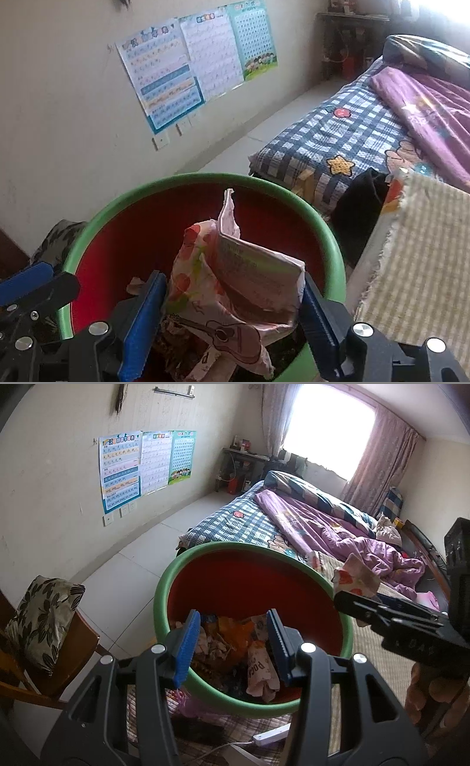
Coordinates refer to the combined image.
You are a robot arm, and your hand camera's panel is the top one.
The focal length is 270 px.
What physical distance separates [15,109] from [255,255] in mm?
1279

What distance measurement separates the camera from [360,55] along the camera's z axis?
2.206 metres

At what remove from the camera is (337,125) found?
3.184 ft

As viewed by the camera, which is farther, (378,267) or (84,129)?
(84,129)

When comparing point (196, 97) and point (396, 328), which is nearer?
point (396, 328)

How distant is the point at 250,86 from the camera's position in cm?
184.0

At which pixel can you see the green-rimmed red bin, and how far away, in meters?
[333,249], 0.177 meters

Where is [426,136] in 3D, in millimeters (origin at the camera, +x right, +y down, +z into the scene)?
(719, -217, 805)

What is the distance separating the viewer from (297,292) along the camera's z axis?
9.1cm

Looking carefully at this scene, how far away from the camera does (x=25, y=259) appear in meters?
1.001

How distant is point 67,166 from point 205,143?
88.7cm

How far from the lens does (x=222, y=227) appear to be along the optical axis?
0.364 feet

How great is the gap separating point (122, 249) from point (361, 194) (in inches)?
24.74

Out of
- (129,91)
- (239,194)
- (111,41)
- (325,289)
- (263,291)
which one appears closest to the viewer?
(263,291)

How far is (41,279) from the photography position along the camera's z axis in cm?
14.3

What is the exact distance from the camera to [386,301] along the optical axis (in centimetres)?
18.9

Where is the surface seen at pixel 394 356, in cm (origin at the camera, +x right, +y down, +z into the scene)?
(4.9, 4.8, 5.8)

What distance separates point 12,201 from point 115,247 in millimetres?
1158

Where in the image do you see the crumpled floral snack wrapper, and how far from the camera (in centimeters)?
(235, 301), 9.7 centimeters
